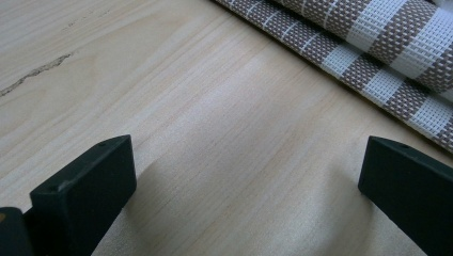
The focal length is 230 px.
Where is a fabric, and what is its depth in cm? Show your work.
Position in the image: (414, 104)
Opposite edges: (334, 76), (353, 46)
Size in pixels = sqrt((353 - 334)^2 + (76 - 46)^2) = 36 px
Real size: about 1.7 cm
Distance = focal length * real size / size in pixels = 230 * 1.7 / 36 = 10.9 cm
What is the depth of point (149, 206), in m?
0.10
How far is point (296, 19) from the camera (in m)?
0.12
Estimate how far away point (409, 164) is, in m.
0.07
